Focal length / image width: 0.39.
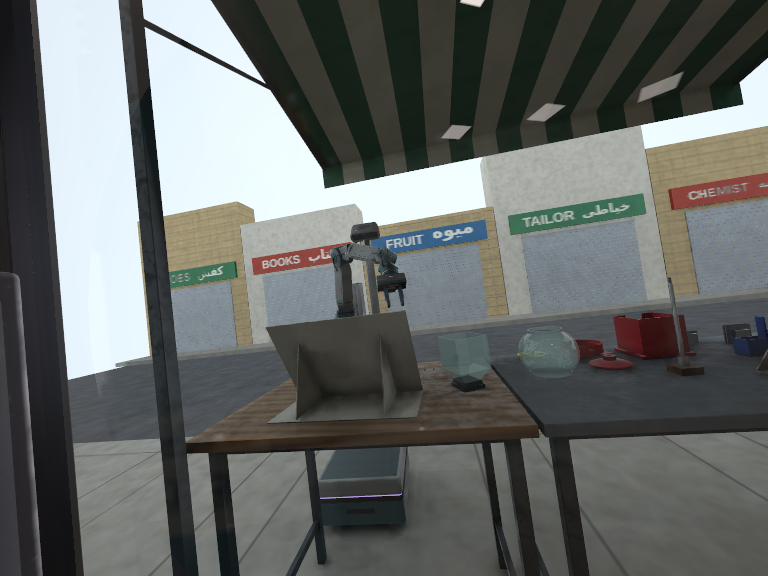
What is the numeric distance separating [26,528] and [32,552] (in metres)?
0.019

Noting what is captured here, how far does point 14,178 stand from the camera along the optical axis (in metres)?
0.475

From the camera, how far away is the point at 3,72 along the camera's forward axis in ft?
1.570

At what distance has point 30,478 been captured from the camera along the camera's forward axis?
0.216m

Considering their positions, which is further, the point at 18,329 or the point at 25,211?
the point at 25,211

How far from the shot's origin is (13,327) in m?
0.218

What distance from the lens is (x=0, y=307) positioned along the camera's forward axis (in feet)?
0.696

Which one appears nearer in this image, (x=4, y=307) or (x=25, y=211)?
(x=4, y=307)

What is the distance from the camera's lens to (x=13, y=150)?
47.8 cm

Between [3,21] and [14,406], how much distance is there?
0.720 metres

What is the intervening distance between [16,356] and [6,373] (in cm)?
1.3

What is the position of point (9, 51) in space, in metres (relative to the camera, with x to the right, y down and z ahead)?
(-0.648, -0.409, 0.490)

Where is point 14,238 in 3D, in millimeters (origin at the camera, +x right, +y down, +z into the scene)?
(-607, -81, 465)

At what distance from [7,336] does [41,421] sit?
0.421m

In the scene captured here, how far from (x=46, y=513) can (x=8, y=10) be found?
33.83 inches

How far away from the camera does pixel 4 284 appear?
21.6 centimetres

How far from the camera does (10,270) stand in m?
0.457

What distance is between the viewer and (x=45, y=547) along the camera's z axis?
1.485ft

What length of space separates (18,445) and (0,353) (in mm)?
70

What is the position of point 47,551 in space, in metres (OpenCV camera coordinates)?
(-0.540, 0.423, 0.454)
